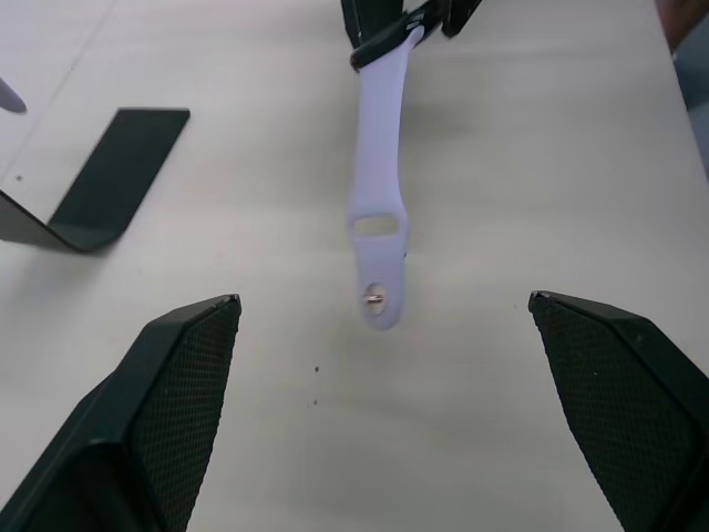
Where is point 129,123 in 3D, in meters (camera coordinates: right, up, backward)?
(-0.166, 0.106, -0.316)

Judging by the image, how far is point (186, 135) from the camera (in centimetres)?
29.8

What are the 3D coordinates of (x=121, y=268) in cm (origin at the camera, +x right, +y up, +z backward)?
(-13.5, -0.1, -25.0)

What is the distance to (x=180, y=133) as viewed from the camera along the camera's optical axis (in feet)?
0.986

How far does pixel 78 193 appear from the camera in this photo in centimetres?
28.8

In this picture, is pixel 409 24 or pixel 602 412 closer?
pixel 602 412

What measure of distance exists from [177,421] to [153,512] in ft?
0.041

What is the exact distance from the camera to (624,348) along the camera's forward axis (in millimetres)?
70

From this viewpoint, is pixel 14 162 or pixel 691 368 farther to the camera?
pixel 14 162

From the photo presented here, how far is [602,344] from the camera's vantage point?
76 mm

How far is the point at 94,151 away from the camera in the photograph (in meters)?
0.308

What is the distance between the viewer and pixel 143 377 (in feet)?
0.203

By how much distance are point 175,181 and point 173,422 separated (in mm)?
242

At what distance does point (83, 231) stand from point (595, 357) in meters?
0.287

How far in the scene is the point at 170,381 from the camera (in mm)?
65

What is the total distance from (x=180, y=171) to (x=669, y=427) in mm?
285

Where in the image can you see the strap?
(379,216)
